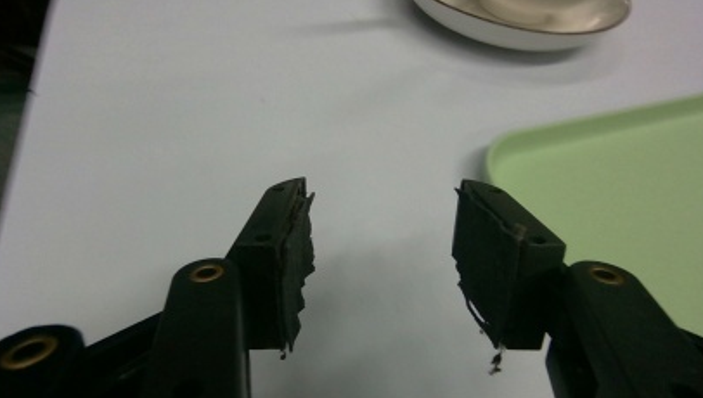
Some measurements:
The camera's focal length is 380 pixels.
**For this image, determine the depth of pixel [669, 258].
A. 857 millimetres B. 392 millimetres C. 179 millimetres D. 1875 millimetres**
C.

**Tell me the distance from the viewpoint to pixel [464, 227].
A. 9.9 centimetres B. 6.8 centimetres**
A.

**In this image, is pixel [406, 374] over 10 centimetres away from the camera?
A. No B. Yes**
B.

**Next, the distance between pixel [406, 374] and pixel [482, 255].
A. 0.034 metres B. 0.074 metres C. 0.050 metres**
B.

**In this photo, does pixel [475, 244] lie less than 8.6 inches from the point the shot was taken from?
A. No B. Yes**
B.

